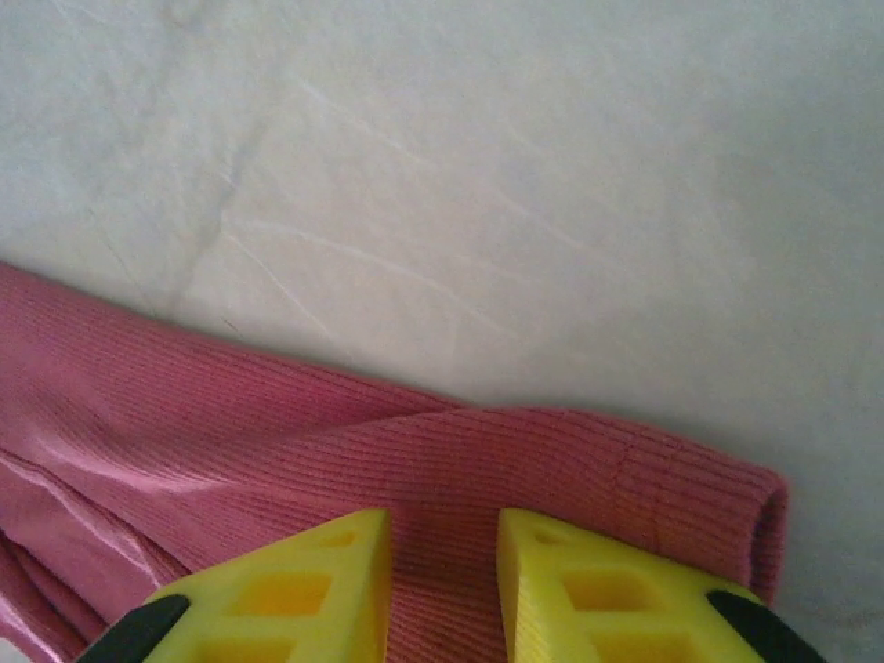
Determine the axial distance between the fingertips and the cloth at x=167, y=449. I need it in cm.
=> 3.9 centimeters
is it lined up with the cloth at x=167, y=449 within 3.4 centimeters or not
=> no
